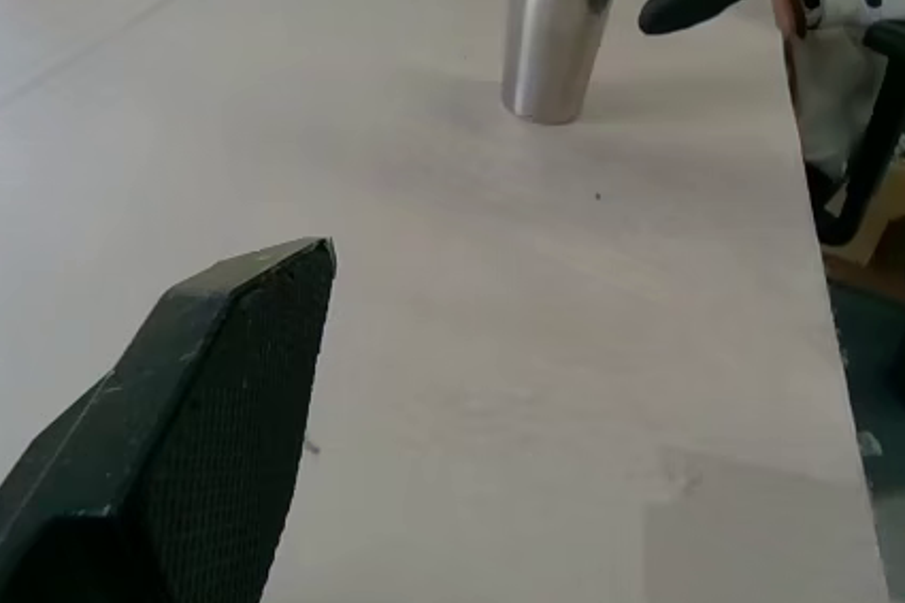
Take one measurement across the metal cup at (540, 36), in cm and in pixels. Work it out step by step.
Real span ≈ 4.4 cm
Edges: (507, 35), (599, 40)
Apparent span = √((599 - 507)² + (40 - 35)²) = 92 px
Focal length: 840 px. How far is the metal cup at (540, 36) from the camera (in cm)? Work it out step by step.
Distance from the camera = focal length × real span / apparent span = 840 × 4.4 / 92 = 40.2 cm
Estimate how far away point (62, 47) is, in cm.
41.6
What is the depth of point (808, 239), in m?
0.37
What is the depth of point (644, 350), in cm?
29.4
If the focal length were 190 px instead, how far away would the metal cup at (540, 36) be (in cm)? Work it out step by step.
Distance from the camera = focal length × real span / apparent span = 190 × 4.4 / 92 = 9.1 cm
